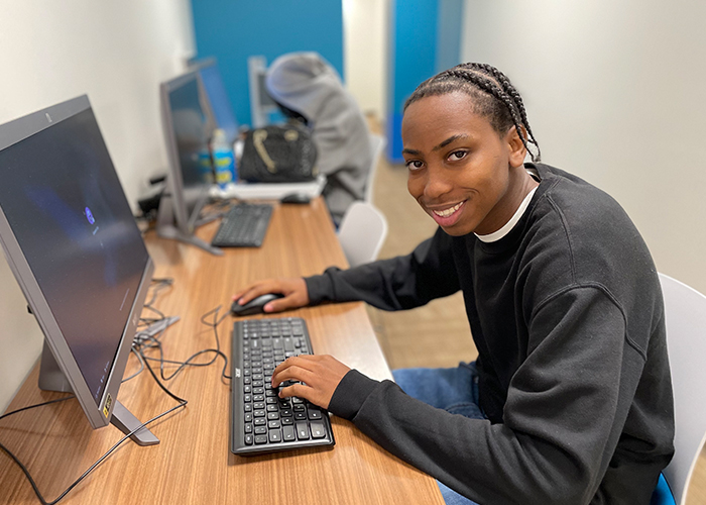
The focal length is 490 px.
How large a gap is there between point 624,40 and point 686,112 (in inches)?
18.2

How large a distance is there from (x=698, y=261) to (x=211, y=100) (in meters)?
2.26

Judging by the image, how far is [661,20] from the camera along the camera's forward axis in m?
1.68

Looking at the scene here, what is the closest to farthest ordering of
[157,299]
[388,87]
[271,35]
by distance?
[157,299], [271,35], [388,87]

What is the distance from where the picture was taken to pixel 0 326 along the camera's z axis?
34.6 inches

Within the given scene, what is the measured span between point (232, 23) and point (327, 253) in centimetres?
282

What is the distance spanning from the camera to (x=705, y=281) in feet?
5.02

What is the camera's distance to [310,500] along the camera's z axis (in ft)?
2.16

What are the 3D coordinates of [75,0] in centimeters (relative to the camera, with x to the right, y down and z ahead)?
(-78, -71, 139)

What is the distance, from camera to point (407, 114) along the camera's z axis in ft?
2.59

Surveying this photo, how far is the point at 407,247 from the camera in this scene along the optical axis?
340 centimetres

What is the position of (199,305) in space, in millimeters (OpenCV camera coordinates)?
(-372, 128, 1192)

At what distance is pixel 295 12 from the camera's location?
3658 mm

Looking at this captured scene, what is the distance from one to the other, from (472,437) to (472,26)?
132 inches

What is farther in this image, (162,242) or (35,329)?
(162,242)

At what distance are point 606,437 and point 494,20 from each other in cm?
299

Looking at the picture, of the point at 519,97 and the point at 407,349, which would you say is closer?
the point at 519,97

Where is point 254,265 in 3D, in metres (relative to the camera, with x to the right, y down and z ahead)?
(-0.28, 0.04, 1.42)

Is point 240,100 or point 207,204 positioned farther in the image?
point 240,100

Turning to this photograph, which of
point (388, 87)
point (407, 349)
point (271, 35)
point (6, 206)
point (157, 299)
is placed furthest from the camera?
point (388, 87)

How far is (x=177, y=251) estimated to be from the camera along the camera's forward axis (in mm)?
1511

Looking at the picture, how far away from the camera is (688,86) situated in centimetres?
156

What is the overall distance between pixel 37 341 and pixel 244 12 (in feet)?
10.5
